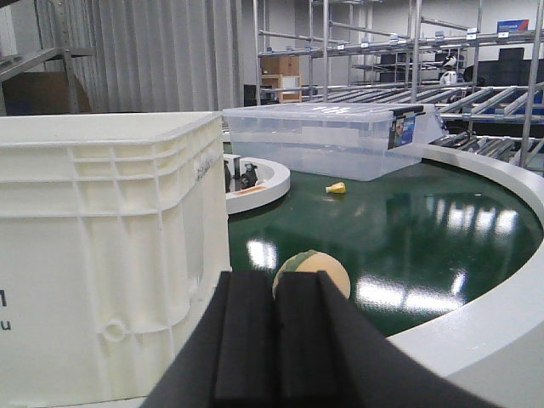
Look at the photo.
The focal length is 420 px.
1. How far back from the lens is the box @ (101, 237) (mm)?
313 millimetres.
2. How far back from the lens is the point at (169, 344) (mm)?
That's 337 millimetres.
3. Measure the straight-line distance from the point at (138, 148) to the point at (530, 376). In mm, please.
They're about 376 millimetres apart.
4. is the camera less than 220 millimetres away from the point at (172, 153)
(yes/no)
No
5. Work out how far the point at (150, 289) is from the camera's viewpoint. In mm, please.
It's 327 millimetres away.
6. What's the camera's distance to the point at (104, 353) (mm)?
Its depth is about 336 millimetres.
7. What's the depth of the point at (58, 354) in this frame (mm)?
Maybe 341 millimetres.
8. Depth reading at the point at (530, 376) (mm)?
I'd say 365 millimetres.
